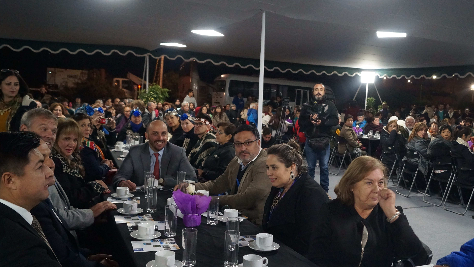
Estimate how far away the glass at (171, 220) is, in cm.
237.7
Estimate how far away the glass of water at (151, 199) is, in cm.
264.7
